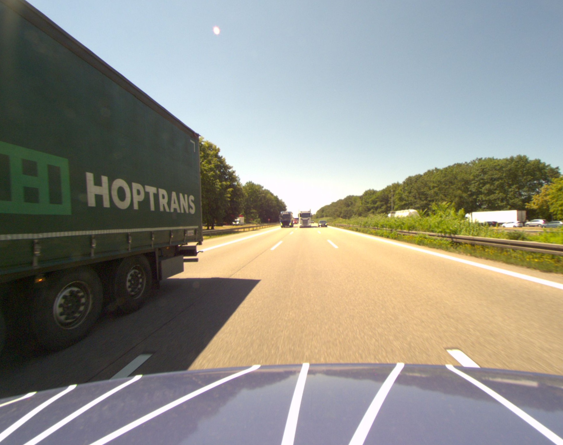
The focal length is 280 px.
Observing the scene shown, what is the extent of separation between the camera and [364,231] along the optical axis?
29.5 meters

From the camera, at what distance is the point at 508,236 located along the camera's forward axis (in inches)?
385

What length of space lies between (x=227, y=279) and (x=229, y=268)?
2.00 metres

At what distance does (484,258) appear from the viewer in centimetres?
936

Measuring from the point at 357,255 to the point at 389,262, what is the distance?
2328 millimetres

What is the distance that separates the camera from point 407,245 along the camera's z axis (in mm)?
15224

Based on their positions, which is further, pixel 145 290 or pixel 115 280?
pixel 145 290

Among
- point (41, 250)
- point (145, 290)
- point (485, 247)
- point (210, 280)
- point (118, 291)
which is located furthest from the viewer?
point (485, 247)

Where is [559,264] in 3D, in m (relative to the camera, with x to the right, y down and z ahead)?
(7.83, 1.19, 7.15)

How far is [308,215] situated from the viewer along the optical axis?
57154 millimetres

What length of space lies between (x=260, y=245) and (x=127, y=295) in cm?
1391

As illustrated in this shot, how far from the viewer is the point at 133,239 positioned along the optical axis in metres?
5.03

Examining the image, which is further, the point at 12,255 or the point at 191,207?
the point at 191,207

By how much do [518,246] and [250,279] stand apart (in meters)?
8.35

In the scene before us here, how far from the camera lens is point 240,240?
2483cm

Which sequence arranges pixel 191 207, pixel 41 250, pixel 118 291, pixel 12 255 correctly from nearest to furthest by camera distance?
pixel 12 255, pixel 41 250, pixel 118 291, pixel 191 207

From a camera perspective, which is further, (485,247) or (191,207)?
(485,247)

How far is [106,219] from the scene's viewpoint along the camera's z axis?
435 centimetres

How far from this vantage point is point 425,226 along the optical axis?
1595 centimetres

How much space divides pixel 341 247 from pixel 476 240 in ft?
22.0

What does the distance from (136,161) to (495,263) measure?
1068 centimetres

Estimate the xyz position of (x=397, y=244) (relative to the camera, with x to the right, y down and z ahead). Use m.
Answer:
(7.08, 1.32, 16.28)

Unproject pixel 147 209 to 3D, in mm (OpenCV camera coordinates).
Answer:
(-2448, -229, 5422)
